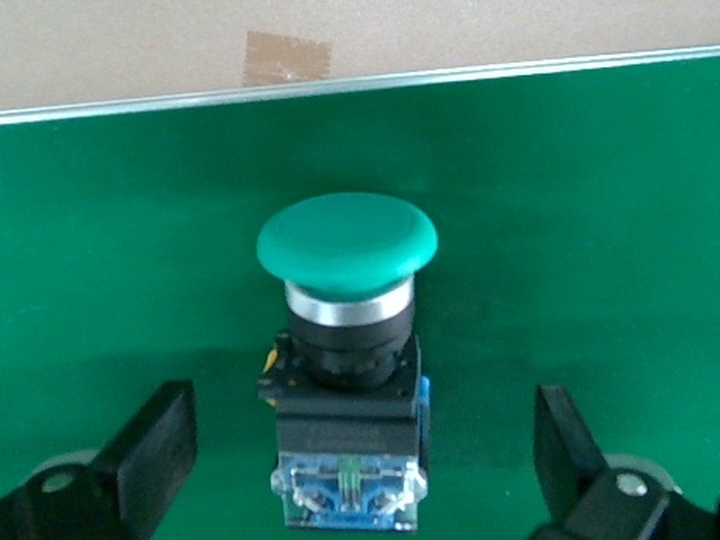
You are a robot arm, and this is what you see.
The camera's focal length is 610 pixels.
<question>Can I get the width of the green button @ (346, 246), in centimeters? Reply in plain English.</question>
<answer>Approximately 3.9 centimetres.</answer>
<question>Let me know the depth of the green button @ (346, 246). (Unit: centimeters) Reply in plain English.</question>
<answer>13.0 centimetres or so.</answer>
